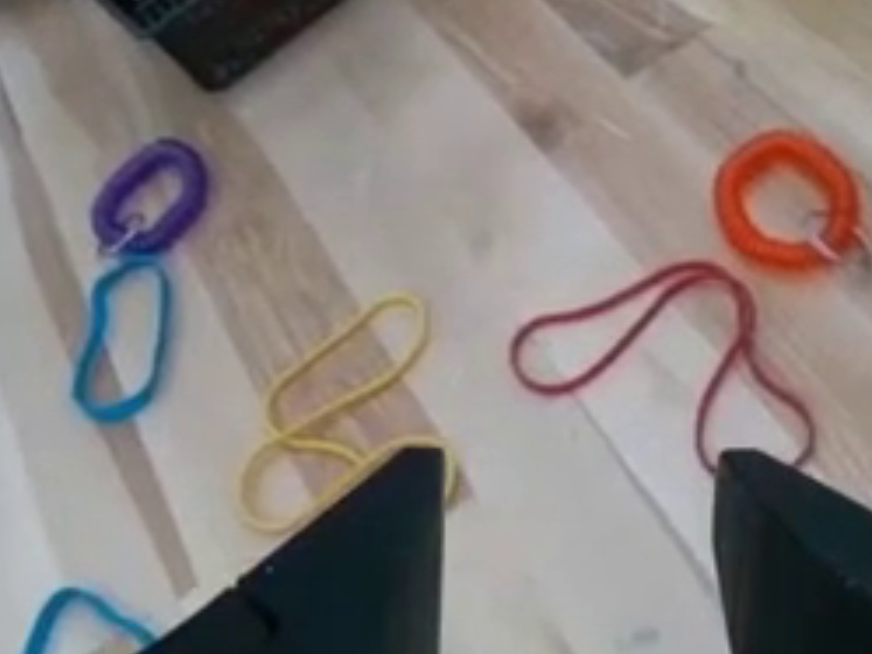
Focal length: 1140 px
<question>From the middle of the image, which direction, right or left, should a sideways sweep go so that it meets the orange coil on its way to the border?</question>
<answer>Right.</answer>
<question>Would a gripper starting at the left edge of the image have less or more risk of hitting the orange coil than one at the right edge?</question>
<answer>Less.</answer>
